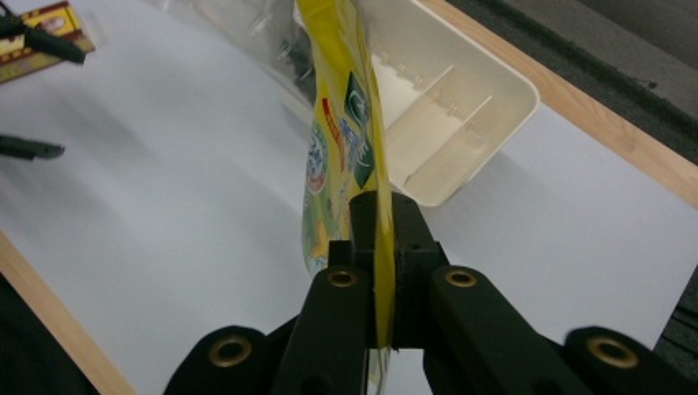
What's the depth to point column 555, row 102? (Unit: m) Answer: It's 0.442 meters away.
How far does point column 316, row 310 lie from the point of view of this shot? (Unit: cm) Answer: Roughly 6.4 centimeters from the viewpoint.
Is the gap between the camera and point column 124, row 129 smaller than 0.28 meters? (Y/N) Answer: N
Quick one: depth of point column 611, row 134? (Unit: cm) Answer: Close to 42.9 centimeters.
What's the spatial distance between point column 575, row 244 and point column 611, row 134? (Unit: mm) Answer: Roughly 170 millimeters.
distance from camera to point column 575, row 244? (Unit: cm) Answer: Its depth is about 35.7 centimeters.
